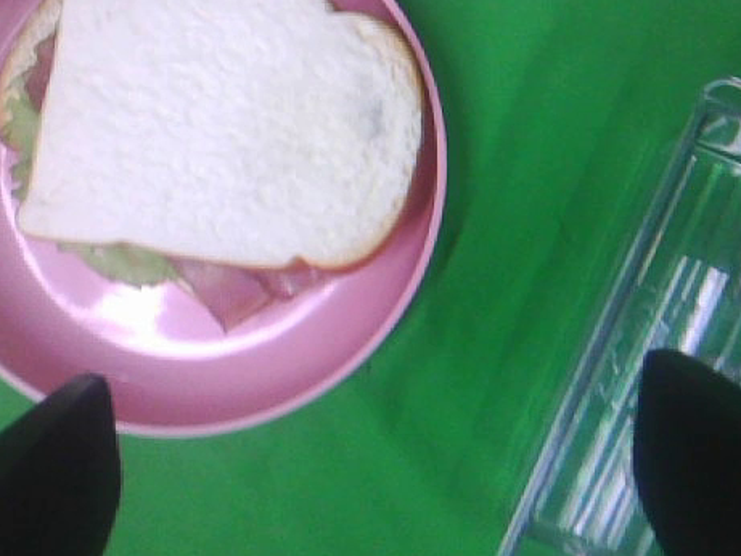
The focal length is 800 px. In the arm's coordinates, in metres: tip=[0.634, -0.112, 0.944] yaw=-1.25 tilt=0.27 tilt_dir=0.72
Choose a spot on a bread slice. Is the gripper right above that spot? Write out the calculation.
Bread slice: at (233, 119)
Going straight down, the gripper lands at: (401, 238)
Offset right in the image: about -0.058 m
Offset up in the image: about 0.045 m
Image right, in the arm's axes = (cos(yaw), sin(yaw)) = (cos(-1.25), sin(-1.25)) = (0.315, -0.949)
Image up, in the arm's axes = (-sin(yaw), cos(yaw)) = (0.949, 0.315)
Move = offset right * image right + offset up * image up = -0.058 * (0.315, -0.949) + 0.045 * (0.949, 0.315) = (0.024, 0.069) m
New position = tip + move = (0.634, -0.112) + (0.024, 0.069) = (0.658, -0.043) m
Distance to move = sqrt(0.024^2 + 0.069^2) = 0.073 m
Lined up (within 0.02 m)? 0.073 >= 0.02, so no
